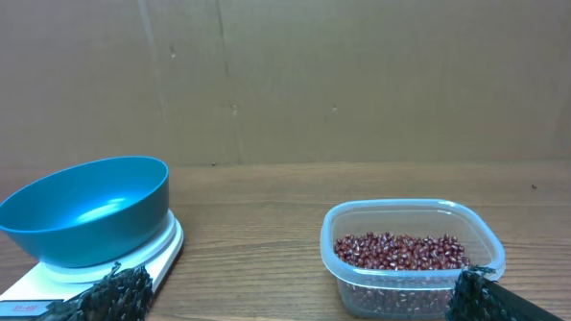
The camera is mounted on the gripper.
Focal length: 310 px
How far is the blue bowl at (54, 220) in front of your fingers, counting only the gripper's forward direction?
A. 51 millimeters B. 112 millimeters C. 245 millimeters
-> C.
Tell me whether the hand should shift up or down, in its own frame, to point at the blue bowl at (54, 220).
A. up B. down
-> B.
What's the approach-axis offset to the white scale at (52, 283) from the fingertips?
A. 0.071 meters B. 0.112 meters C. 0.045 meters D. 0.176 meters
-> D.
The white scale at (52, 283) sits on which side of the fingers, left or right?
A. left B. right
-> A.
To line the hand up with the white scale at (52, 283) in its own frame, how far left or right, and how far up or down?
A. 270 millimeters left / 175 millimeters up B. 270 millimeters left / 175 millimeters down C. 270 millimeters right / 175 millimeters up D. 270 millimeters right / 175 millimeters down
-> B.
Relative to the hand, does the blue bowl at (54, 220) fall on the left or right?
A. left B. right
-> A.
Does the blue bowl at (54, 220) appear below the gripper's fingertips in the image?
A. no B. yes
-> A.
